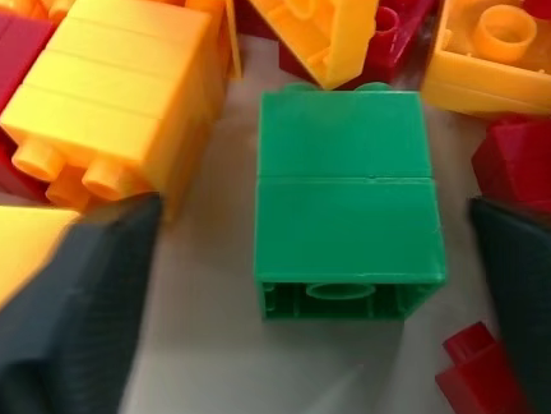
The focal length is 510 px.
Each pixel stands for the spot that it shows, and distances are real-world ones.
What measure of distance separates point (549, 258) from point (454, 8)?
72mm

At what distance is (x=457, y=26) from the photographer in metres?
0.12

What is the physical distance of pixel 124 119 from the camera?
3.70 inches

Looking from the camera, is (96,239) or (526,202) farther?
(526,202)

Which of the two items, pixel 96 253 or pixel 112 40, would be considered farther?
pixel 112 40

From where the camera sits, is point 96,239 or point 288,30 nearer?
point 96,239

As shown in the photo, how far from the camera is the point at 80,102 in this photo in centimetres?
9.5

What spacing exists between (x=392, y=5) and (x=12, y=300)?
103mm

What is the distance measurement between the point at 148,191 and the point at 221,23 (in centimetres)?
4.3

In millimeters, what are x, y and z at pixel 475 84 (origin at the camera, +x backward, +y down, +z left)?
(-114, -28, -46)

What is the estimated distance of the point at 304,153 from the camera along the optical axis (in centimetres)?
9.5

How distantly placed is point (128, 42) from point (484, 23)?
78mm

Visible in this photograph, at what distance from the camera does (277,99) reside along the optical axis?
0.10 m

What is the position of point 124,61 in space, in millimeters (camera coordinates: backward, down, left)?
(-100, -29, 30)

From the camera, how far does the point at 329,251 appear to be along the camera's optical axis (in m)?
0.09

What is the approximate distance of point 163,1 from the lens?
0.361ft

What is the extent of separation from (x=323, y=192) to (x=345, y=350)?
1.34 inches

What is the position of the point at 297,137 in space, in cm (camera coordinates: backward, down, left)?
(-9.6, -1.3, -0.4)

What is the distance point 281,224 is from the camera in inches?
3.50

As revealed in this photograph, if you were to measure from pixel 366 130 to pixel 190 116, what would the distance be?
1.53 inches

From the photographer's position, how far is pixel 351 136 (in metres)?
0.10
